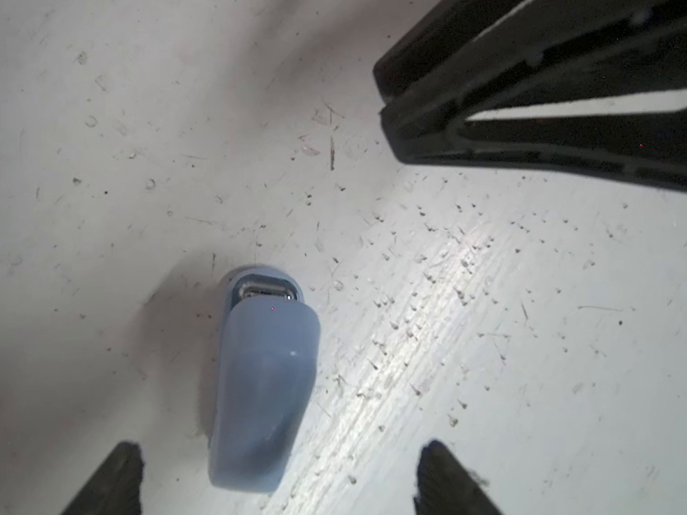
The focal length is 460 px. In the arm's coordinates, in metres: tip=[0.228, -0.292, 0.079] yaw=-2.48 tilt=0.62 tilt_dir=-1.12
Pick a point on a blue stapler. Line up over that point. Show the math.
Blue stapler: at (264, 383)
Going straight down, the gripper lands at: (257, 422)
Offset right in the picture ≈ 0.002 m
Offset up in the picture ≈ 0.010 m
Picture right, in the arm's axes = (cos(yaw), sin(yaw)) = (cos(-2.48), sin(-2.48)) = (-0.789, -0.614)
Picture up, in the arm's axes = (-sin(yaw), cos(yaw)) = (0.614, -0.789)
Move = offset right × picture right + offset up × picture up = 0.002 × (-0.789, -0.614) + 0.010 × (0.614, -0.789) = (0.005, -0.009) m
Goal = tip + move = (0.228, -0.292) + (0.005, -0.009) = (0.233, -0.301) m
Distance to move = √(0.005² + (-0.009)²) = 0.010 m
Lined up already (within 0.02 m)? 0.010 < 0.02, so yes
